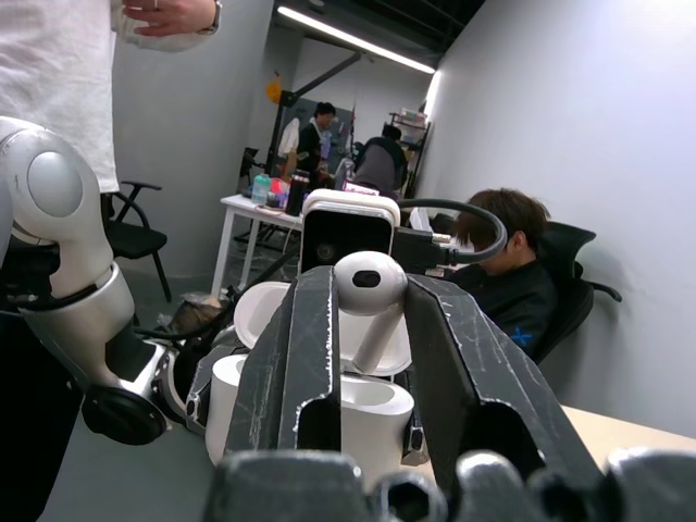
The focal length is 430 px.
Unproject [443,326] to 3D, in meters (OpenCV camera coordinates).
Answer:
(0.016, 0.011, 0.072)

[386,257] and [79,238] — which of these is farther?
[79,238]

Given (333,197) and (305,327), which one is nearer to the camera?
(305,327)

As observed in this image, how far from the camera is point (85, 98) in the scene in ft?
2.339

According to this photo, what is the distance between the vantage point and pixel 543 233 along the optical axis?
1.171m

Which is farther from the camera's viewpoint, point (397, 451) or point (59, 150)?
point (59, 150)

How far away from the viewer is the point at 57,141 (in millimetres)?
252

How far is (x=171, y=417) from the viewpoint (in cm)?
32.0

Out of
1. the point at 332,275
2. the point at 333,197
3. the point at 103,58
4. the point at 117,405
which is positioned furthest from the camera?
the point at 103,58

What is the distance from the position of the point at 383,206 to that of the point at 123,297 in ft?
0.749

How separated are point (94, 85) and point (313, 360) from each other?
836 mm

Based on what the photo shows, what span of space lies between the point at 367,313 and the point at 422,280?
0.016m

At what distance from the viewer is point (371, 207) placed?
18.3cm

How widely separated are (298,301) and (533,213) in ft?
3.933

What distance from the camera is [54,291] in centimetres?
27.2

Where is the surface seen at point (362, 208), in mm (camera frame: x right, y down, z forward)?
(8, -21, 181)

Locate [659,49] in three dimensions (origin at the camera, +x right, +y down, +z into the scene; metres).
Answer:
(0.827, -0.550, 1.129)

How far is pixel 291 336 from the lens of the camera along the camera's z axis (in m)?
0.067

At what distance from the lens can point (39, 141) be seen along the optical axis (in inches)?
9.45

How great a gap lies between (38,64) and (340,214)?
70.9 centimetres

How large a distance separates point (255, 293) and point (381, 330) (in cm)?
6.6

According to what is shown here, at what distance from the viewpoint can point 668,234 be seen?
945mm

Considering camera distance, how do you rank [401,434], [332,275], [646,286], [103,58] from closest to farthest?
[332,275] < [401,434] < [103,58] < [646,286]
